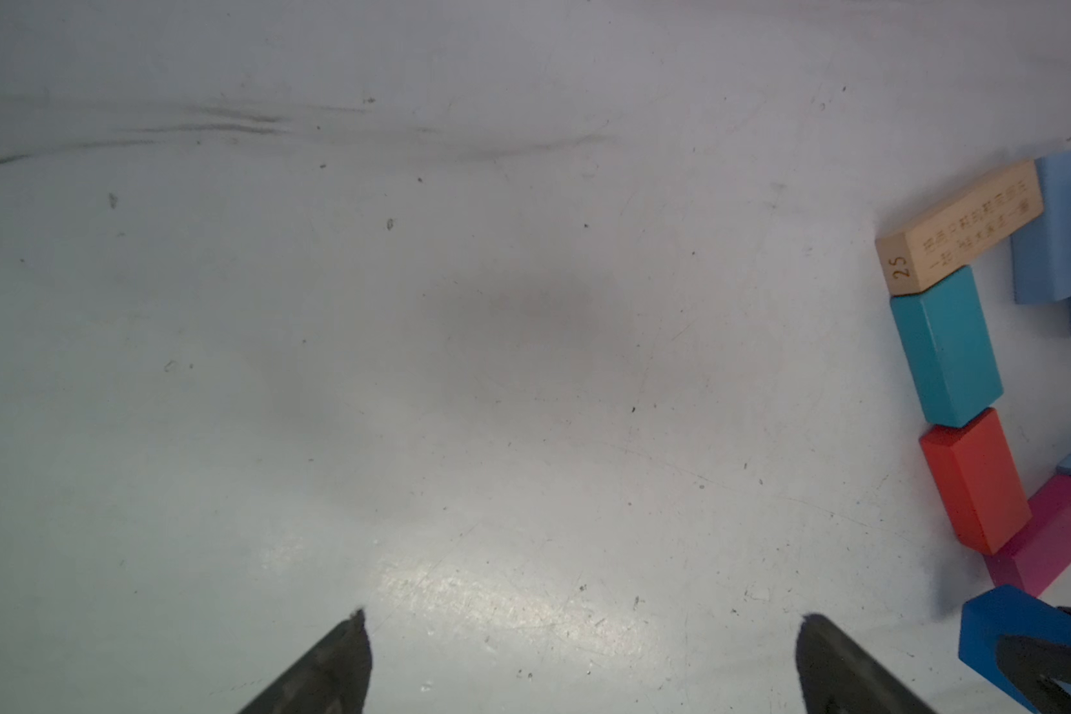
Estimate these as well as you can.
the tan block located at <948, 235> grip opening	27 mm
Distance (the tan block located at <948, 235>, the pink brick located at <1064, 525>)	152 mm
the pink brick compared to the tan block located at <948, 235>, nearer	the tan block
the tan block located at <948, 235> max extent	76 mm
